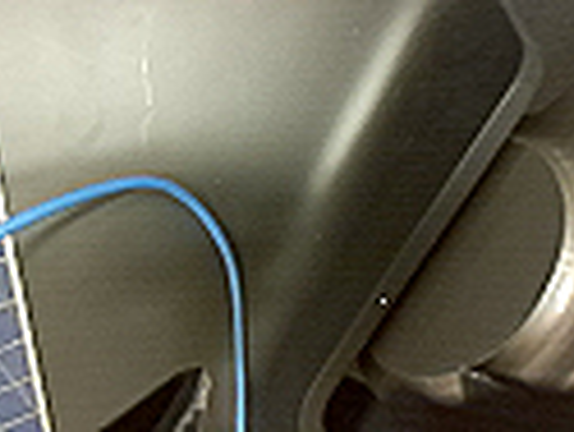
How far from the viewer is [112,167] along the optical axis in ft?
0.507

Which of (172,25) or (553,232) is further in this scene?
(172,25)

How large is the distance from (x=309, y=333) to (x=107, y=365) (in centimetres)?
8.8

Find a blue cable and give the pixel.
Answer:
[163,186]

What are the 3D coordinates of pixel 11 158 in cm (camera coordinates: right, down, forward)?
(-10.0, -2.1, 14.3)

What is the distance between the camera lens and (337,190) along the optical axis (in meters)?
0.179

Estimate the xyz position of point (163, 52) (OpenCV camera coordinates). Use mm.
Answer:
(-47, -61, 153)

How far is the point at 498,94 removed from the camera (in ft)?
0.488

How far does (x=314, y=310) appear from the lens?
17.4 centimetres

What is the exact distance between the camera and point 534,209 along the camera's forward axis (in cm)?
13.3

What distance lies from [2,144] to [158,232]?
2.49 inches

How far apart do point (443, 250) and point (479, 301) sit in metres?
0.028

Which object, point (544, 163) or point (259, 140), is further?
point (259, 140)

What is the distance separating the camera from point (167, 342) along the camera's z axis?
17.6 cm

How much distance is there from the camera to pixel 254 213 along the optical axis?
0.175 metres

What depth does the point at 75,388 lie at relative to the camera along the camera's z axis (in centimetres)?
17.0

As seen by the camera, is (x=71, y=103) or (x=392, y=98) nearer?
(x=71, y=103)

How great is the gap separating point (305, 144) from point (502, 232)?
0.081m
